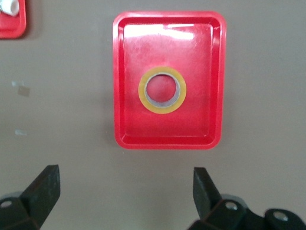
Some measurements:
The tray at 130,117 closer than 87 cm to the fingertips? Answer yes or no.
yes

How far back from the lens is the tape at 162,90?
57.9 cm

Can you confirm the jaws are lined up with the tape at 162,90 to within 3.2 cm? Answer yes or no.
no

